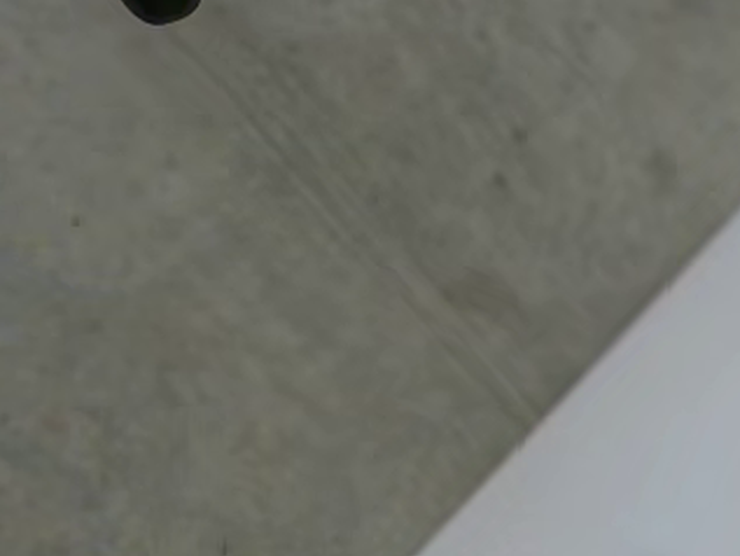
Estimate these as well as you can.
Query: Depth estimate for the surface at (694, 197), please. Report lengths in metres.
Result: 0.709 m
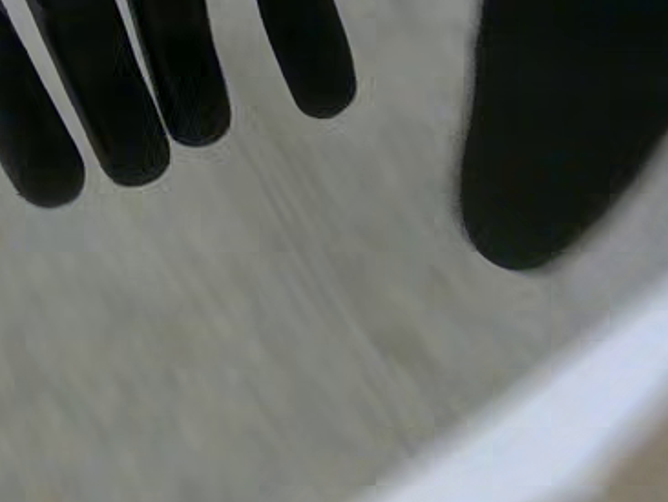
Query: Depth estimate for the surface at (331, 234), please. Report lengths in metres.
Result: 0.684 m
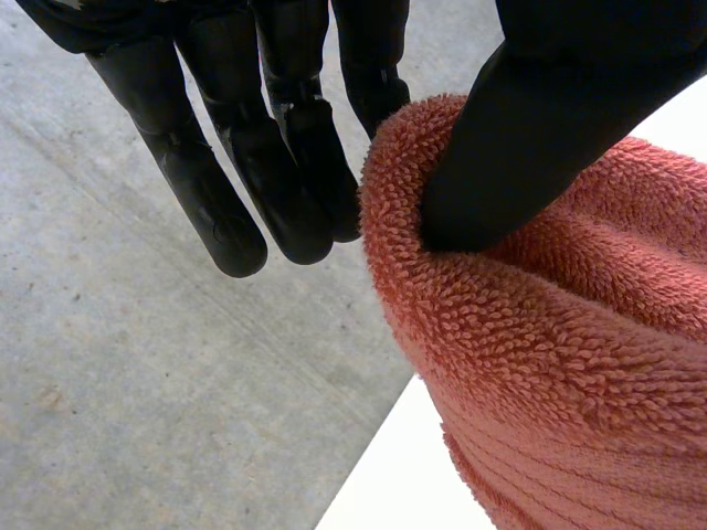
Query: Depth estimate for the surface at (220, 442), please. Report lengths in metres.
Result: 0.637 m
